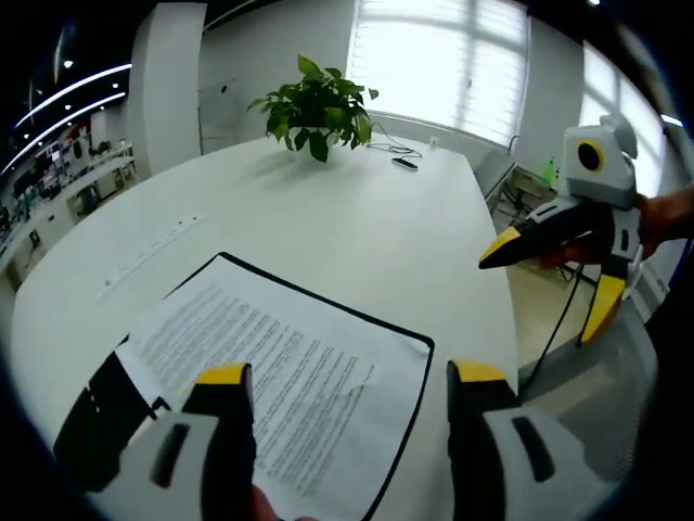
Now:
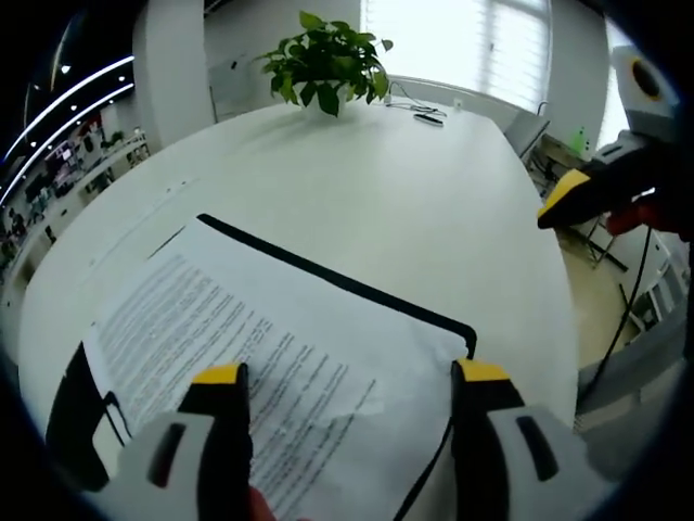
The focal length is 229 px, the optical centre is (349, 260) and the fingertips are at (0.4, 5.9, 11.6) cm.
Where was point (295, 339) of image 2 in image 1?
[320, 343]
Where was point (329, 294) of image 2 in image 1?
[333, 316]
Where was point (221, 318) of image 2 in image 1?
[263, 331]
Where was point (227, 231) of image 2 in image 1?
[247, 267]
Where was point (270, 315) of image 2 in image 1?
[299, 328]
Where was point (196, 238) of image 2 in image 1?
[225, 271]
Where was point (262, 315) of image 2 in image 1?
[295, 328]
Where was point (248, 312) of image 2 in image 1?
[284, 326]
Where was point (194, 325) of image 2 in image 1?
[241, 338]
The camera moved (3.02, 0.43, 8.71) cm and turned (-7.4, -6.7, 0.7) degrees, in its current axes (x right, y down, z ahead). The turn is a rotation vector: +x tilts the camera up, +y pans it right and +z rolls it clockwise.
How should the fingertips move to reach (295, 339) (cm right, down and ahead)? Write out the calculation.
Same point in image 1: (320, 343)
Lens distortion: small
Corrected for the turn = (320, 343) rotated by (7.4, 6.7, -0.7) degrees = (348, 311)
Disparity in x = 348 - 295 = 53 px
Pixels from centre = 348 - 349 = -1 px
Depth = (focal length * move right - pixels from centre * move ahead) / disparity = (229 * 3.02 - (-1) * 8.71) / 53 = (691.58 - (-8.71)) / 53 = 700.29 / 53 = 13.2 cm
Right of the camera ≈ -3.3 cm
Down from the camera ≈ 4.8 cm
From the fingertips = (right, down, depth) - fingertips = (-3.3, 4.8, 13.2) - (0.4, 5.9, 11.6) = (-3.7, -1.1, 1.6) cm
Is that point where the fingertips would close? no
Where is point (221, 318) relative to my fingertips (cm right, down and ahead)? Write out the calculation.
Same point in image 1: (263, 331)
Lens distortion: too large to triangulate
Depth by eye ≈ 14.0 cm
Right of the camera ≈ -9.0 cm
Down from the camera ≈ 4.1 cm
From the fingertips = (right, down, depth) - fingertips = (-9.0, 4.1, 14.0) - (0.4, 5.9, 11.6) = (-9.4, -1.8, 2.4) cm
Is that point where the fingertips would close? no
